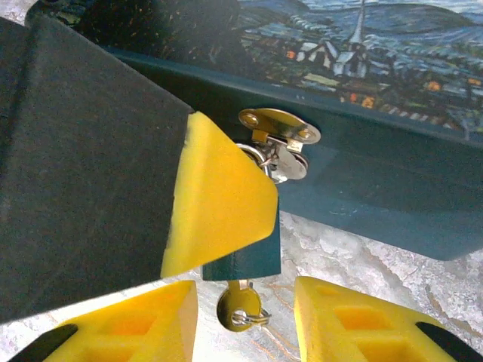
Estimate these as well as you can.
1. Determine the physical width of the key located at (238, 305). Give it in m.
About 0.015m
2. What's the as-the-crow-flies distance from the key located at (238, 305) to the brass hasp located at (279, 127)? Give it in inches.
About 2.2in
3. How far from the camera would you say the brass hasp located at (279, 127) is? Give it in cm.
About 8.9cm
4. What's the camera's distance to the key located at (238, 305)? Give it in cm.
About 9.3cm
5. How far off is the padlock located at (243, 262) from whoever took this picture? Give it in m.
About 0.087m
